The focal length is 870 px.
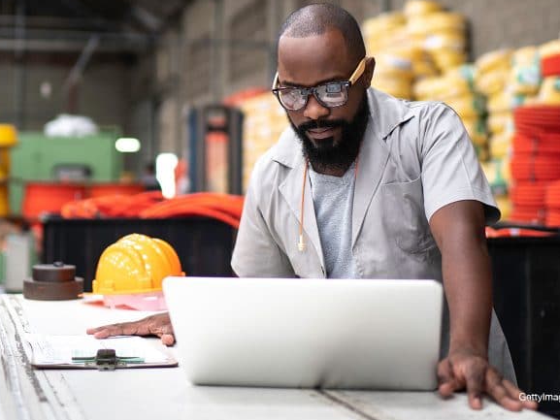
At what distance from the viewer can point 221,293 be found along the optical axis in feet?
4.84

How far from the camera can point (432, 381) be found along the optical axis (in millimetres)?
1552

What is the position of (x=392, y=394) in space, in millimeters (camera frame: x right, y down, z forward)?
(197, 324, 1540)

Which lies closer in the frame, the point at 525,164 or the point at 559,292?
the point at 559,292

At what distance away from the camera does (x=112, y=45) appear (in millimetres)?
24179

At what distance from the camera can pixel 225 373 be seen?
61.8 inches

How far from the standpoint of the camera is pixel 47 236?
459 centimetres

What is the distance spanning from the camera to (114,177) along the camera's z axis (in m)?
12.4

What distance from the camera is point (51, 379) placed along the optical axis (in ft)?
5.32

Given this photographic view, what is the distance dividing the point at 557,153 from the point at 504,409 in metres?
4.99

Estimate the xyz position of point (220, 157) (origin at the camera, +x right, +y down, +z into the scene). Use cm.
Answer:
(-65, -58, 953)

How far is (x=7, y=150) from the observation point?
10.4 meters

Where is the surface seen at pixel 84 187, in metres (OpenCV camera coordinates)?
(-2.50, -0.29, 11.04)

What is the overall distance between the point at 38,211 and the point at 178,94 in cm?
1084

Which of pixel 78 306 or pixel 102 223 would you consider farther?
pixel 102 223

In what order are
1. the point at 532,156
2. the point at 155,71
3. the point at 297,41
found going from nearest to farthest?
the point at 297,41 < the point at 532,156 < the point at 155,71

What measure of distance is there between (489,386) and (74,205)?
3.68m

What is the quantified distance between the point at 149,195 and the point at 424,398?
358cm

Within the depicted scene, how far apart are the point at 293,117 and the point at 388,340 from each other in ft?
2.20

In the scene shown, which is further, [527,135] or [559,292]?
[527,135]

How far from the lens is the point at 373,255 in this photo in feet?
6.75

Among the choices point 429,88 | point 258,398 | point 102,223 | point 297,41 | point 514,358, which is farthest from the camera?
point 429,88

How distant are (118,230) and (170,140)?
17.3m
